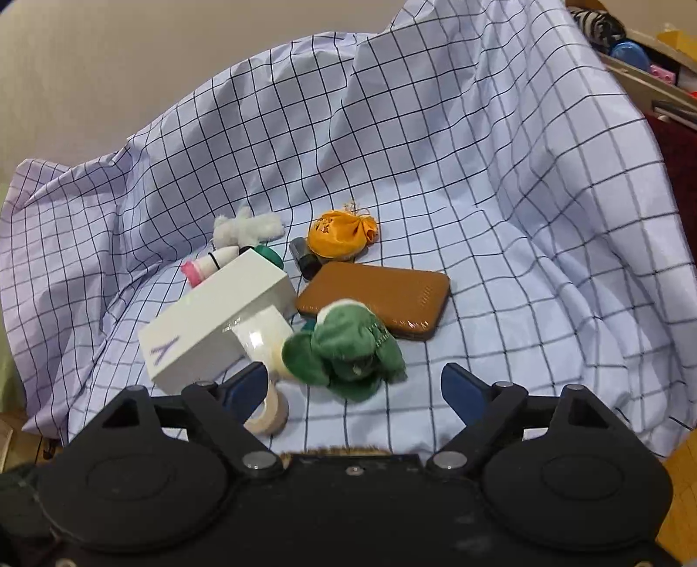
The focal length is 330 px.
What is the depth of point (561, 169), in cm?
23.0
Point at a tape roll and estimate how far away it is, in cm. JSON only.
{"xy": [272, 420], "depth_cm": 23.2}
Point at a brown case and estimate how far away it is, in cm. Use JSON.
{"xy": [407, 300], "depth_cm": 29.6}
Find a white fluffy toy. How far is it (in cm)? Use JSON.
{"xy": [243, 231], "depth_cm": 44.9}
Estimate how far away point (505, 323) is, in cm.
25.9
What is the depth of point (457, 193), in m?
0.413
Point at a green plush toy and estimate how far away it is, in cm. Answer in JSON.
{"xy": [349, 351], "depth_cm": 21.4}
